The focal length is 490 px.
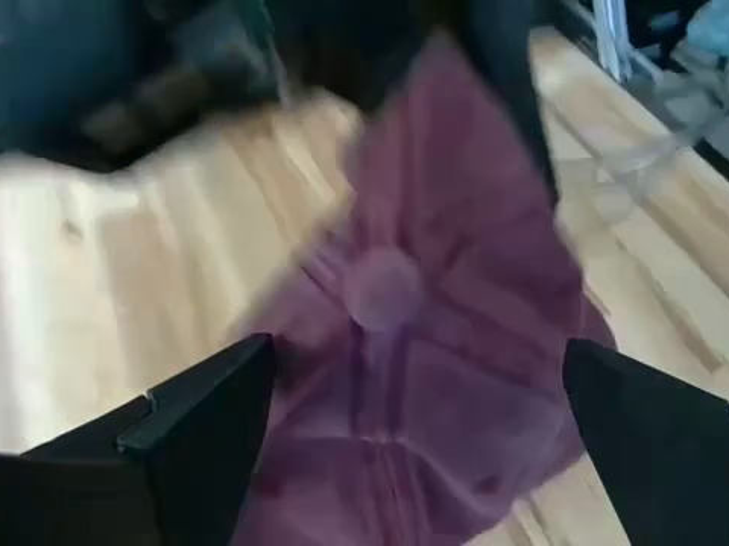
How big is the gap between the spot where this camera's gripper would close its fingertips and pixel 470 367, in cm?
2.0

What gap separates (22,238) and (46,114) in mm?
316

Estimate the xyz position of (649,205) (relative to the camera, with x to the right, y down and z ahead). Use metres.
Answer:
(0.236, -0.056, 0.395)

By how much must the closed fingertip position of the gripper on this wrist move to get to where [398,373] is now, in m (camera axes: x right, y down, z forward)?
(-0.007, 0.005, 0.012)

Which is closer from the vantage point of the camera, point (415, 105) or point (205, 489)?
point (205, 489)

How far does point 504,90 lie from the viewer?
12.1 cm

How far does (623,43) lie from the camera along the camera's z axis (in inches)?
19.15

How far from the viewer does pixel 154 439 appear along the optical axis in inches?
2.48

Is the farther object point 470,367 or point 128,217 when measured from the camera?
point 128,217

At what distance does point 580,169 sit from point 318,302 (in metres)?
0.37

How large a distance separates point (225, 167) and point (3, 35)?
0.31 m

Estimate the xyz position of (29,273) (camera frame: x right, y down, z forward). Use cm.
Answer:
(-22.7, 0.1, 34.3)

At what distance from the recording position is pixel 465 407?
125 mm

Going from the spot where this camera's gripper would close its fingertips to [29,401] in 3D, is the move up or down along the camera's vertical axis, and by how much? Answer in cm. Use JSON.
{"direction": "down", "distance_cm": 5.5}

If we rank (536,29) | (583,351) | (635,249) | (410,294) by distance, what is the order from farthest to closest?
(536,29) → (635,249) → (410,294) → (583,351)

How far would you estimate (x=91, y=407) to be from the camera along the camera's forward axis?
0.29 metres

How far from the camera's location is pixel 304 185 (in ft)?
1.30

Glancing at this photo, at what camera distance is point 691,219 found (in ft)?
1.28

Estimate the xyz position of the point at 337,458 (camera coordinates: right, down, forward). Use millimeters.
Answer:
(-7, 47, 123)

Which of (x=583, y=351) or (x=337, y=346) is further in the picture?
(x=337, y=346)

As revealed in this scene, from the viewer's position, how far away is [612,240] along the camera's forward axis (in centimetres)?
37.4

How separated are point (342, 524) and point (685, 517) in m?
0.08

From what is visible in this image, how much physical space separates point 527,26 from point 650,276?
0.30 m

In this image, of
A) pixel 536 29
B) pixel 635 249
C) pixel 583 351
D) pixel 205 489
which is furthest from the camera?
pixel 536 29

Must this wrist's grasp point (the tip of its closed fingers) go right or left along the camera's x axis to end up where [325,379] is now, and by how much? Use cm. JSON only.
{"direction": "left", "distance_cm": 2.5}

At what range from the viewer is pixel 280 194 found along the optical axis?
390 mm

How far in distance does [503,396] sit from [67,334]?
0.29 m
